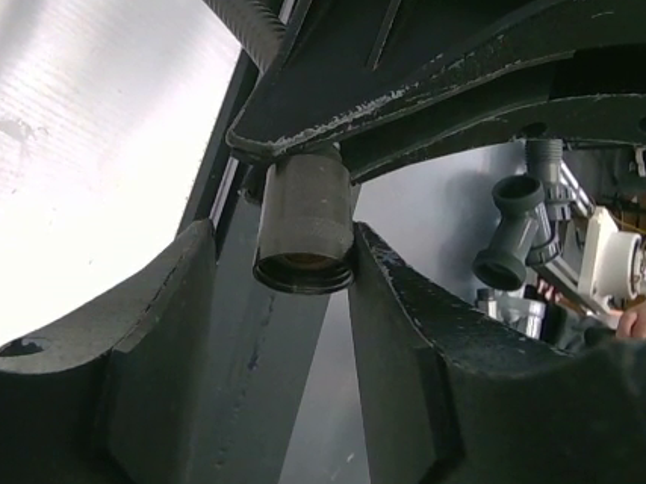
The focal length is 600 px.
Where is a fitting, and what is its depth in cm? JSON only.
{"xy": [304, 242], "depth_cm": 12.8}
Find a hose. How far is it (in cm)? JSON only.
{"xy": [257, 27], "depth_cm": 16.9}
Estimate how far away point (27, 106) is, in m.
0.289
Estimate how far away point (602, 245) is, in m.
1.030
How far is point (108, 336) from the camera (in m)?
0.079
